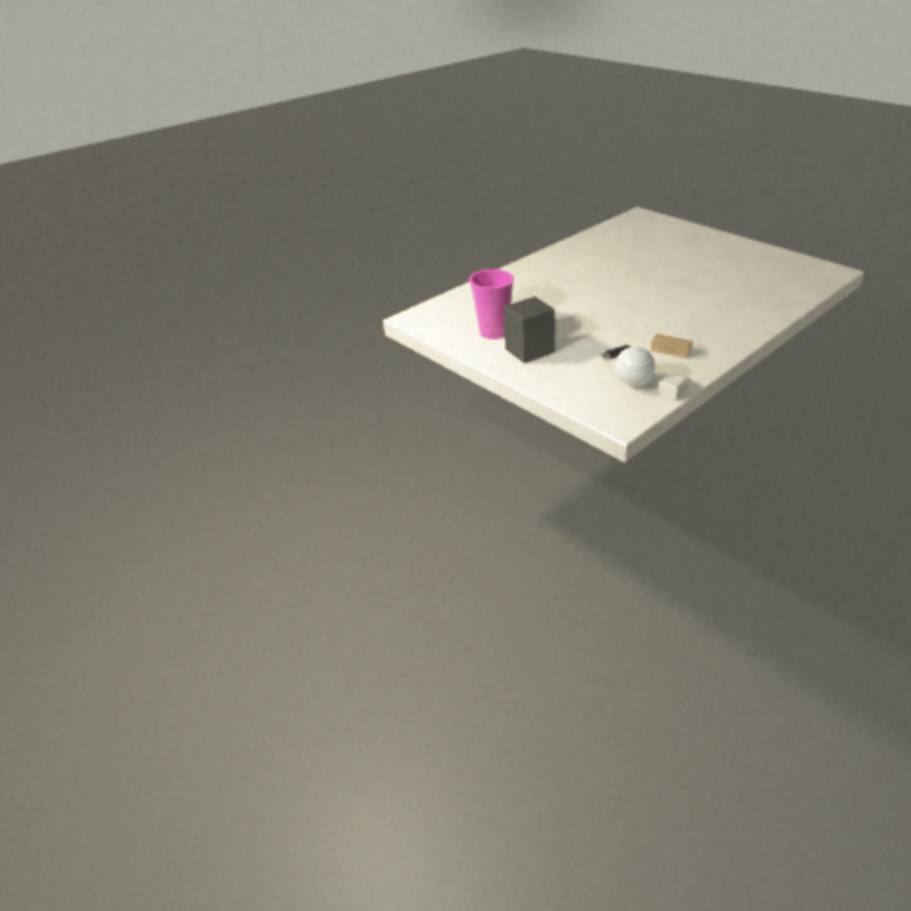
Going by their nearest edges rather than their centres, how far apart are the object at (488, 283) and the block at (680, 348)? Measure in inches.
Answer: 8.9
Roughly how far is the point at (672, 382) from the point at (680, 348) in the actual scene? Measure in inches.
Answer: 4.3
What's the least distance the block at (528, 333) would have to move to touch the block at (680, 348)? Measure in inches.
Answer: 5.8
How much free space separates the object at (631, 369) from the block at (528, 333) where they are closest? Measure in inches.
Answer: 4.5
